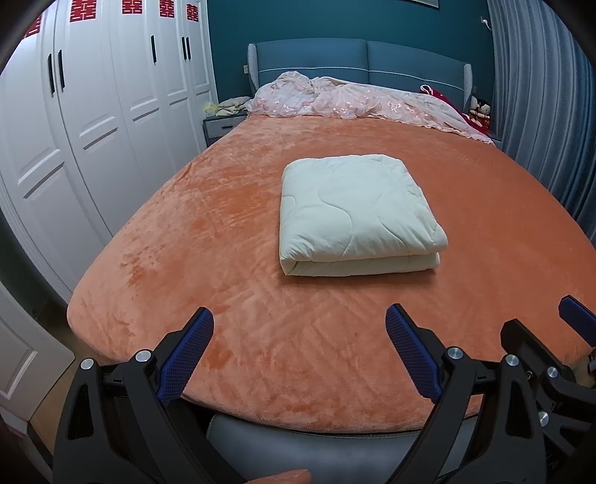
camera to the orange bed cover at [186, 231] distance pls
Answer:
18 in
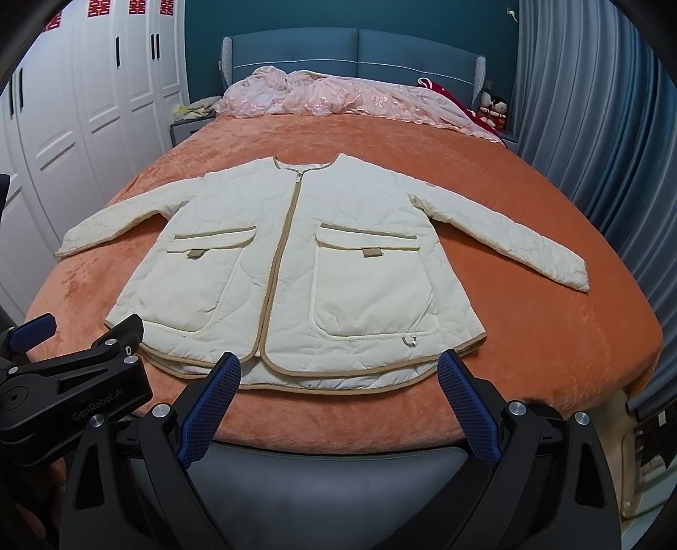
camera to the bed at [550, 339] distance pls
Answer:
13 in
